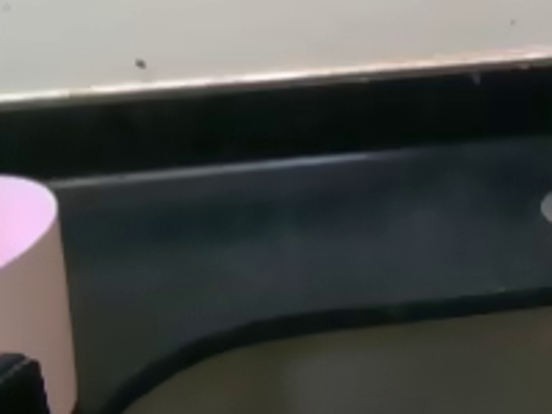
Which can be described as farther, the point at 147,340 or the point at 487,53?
the point at 487,53

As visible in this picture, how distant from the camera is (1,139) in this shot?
1.704ft

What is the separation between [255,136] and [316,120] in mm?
34

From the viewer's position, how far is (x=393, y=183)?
18.41 inches

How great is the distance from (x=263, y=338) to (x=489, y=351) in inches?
3.55

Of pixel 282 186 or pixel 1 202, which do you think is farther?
pixel 282 186

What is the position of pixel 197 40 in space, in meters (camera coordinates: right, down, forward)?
(-0.041, -0.090, 0.500)

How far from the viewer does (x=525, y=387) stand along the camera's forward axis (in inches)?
14.28

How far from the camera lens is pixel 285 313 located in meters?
0.386

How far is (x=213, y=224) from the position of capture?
46.2 cm

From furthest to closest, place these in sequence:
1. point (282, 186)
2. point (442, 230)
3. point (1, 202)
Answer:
1. point (282, 186)
2. point (442, 230)
3. point (1, 202)

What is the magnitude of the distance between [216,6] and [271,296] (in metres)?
0.172

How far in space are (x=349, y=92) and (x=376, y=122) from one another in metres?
0.023

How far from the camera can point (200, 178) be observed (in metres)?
0.509

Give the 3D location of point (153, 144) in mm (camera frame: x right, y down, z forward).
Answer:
(-64, -35, 517)

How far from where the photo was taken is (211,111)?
0.505m

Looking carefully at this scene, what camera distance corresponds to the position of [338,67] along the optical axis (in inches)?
19.71

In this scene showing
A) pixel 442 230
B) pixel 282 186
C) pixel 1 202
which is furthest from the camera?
pixel 282 186

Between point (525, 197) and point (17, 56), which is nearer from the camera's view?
point (525, 197)

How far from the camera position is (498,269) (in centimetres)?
38.8

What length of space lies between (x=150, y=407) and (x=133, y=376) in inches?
0.61

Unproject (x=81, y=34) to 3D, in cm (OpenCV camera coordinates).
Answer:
(-10.0, -9.2, 50.4)

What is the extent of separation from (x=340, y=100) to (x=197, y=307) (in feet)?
0.490
